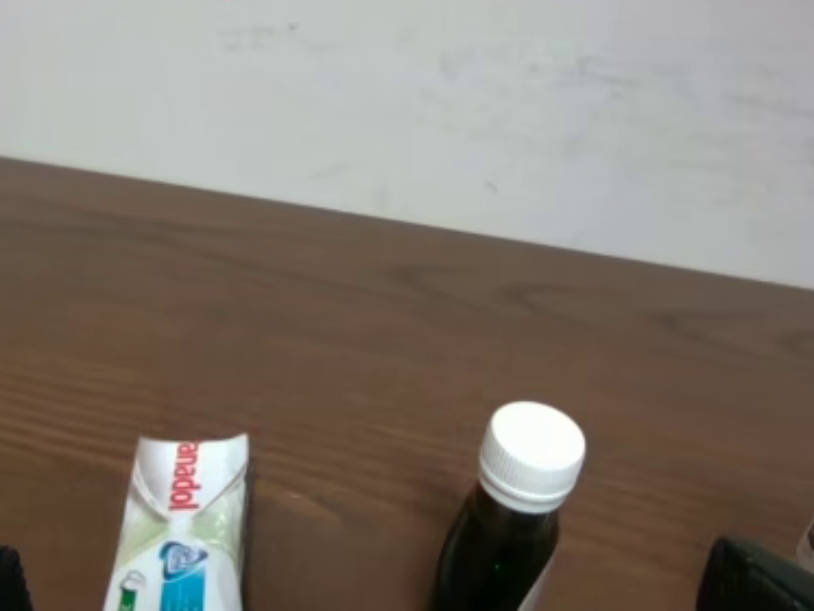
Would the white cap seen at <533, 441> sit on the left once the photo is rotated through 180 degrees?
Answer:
yes
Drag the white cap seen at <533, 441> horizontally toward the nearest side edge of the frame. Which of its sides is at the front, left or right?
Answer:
right
